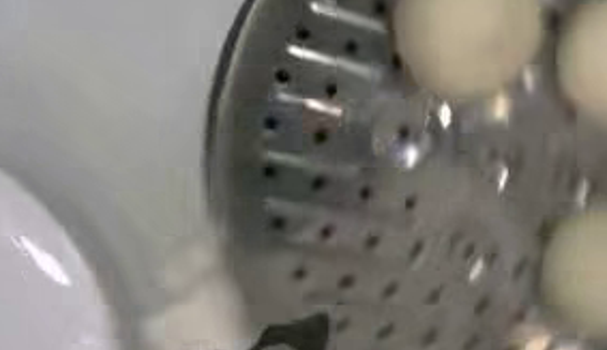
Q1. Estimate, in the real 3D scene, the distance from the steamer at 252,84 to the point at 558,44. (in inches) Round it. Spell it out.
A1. Six inches

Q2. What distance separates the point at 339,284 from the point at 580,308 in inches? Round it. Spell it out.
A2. Five inches

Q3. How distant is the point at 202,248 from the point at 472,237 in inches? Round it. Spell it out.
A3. Five inches

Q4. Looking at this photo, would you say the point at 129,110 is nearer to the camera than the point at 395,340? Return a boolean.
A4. False

